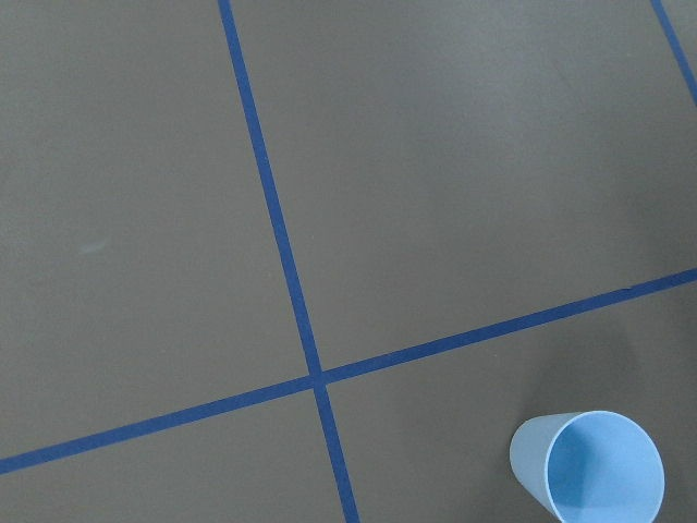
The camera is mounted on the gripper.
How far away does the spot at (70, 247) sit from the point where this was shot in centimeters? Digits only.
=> 32.4
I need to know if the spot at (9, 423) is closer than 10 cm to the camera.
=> No
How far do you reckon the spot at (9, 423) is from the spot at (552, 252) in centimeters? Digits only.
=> 36.2
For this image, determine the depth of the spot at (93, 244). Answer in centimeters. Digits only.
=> 32.5
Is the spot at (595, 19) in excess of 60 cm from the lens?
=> No
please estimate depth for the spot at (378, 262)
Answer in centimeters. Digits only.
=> 33.5
